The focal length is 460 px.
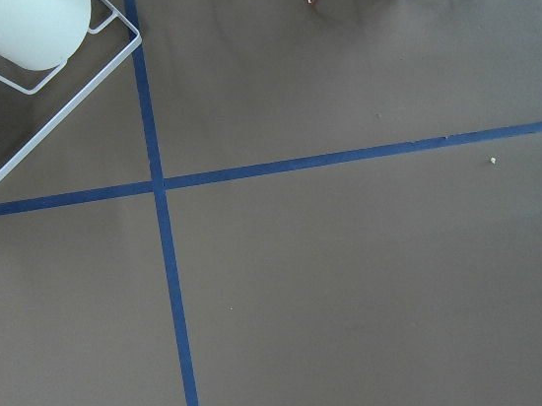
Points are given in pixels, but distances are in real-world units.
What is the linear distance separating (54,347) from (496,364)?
391mm

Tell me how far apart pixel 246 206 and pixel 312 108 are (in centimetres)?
10.7

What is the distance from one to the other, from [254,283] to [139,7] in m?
0.261

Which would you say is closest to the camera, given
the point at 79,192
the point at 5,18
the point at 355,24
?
the point at 5,18

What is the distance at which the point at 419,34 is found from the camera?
1.414 feet

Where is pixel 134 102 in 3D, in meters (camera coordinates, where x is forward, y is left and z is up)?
(0.393, 0.118, 0.086)

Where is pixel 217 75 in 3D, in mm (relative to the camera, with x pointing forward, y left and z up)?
(403, 48, 113)

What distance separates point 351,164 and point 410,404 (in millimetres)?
223

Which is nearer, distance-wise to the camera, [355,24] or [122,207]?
[122,207]

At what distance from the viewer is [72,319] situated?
0.378m

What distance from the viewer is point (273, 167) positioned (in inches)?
16.03

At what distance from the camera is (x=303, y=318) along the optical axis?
40.5 centimetres

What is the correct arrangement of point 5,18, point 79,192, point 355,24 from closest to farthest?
point 5,18
point 79,192
point 355,24

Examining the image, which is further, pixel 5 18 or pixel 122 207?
pixel 122 207

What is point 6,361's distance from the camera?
1.214 feet

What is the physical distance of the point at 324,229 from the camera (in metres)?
0.411

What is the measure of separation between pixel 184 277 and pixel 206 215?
5.6 centimetres

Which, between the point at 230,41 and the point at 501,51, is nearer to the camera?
the point at 230,41

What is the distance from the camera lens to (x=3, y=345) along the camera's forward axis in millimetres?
370

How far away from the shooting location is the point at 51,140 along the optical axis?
38.2 centimetres

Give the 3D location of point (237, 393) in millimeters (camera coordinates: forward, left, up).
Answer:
(395, 29, -163)

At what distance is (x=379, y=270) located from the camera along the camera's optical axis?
1.367 ft

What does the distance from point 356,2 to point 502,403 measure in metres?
0.395
